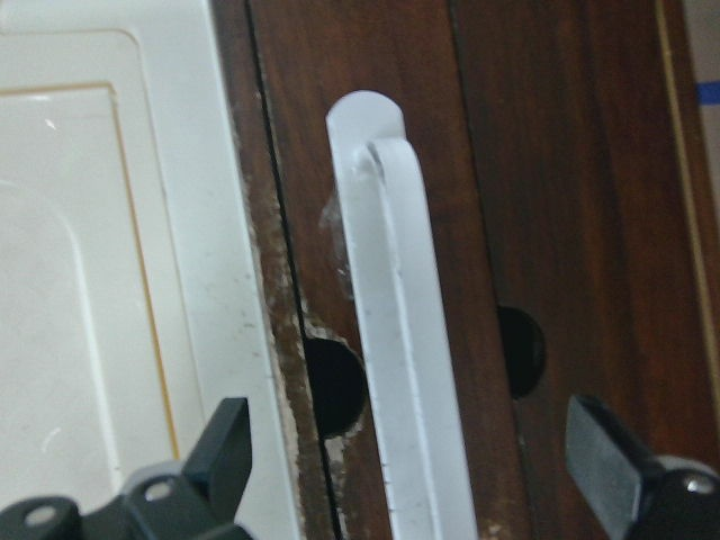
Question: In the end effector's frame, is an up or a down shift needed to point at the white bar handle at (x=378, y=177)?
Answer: Up.

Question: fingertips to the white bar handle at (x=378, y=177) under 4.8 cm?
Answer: No.

